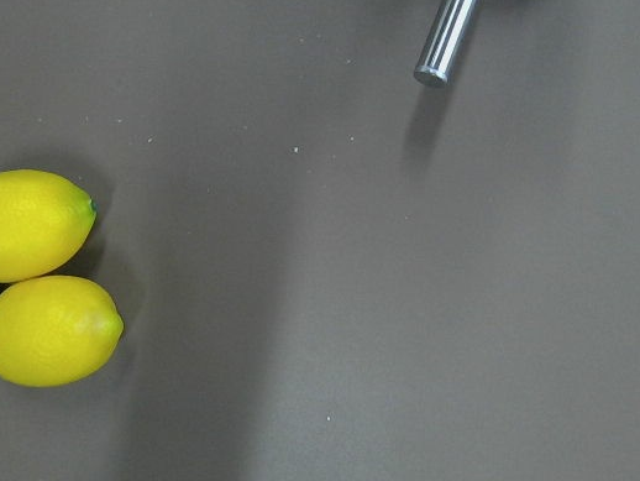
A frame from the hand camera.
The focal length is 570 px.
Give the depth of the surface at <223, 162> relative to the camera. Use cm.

about 37.6 cm

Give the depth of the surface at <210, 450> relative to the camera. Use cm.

about 38.5 cm

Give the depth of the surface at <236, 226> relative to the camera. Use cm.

about 37.7 cm

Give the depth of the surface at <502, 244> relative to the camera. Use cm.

about 36.4 cm

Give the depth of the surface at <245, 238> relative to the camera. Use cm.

about 37.7 cm

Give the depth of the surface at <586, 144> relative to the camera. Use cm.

about 35.7 cm

